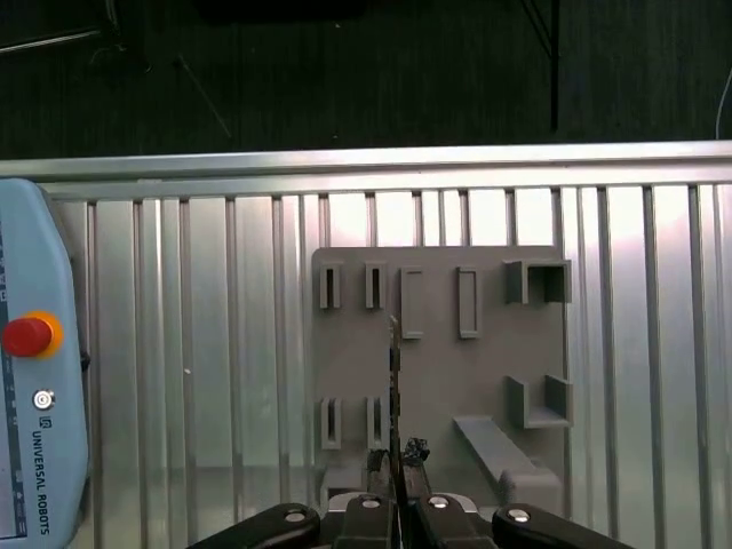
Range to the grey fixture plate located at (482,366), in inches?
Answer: Its depth is about 14.8 in.
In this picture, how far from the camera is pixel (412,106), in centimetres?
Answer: Somewhere near 120.1 cm.
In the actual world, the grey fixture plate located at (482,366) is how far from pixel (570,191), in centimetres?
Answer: The distance is about 16.7 cm.
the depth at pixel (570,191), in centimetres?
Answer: Looks like 38.4 cm.
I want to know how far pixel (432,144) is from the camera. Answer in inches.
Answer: It's 47.3 in away.
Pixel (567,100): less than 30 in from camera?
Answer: no
